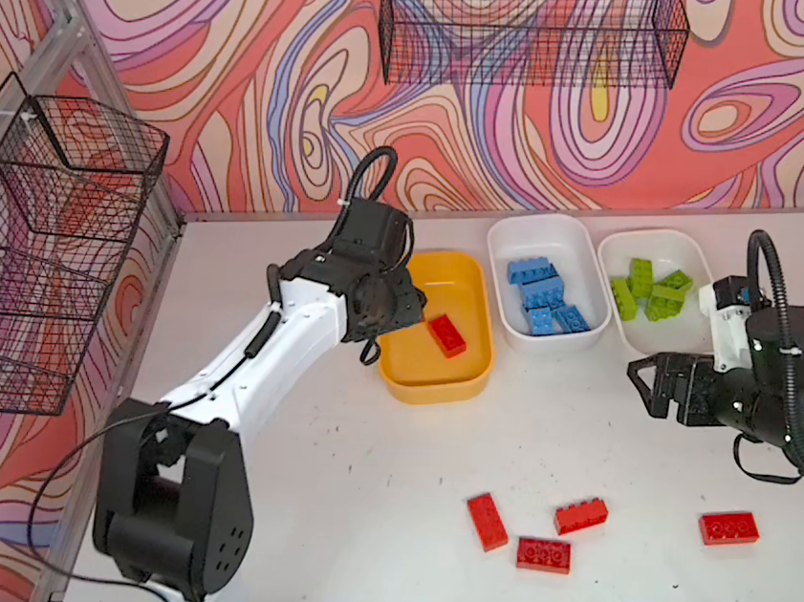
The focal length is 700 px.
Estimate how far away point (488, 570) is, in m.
0.85
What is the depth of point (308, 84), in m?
1.09
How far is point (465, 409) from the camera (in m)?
0.98
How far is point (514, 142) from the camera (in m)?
1.18
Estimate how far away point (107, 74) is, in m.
1.03
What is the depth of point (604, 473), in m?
0.93
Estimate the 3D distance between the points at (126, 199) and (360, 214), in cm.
30.1
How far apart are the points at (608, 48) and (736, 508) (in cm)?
67.7
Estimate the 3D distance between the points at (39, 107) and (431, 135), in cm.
55.8
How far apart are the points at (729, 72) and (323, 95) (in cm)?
63.6
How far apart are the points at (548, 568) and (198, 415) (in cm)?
51.4
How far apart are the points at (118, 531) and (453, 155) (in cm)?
83.9
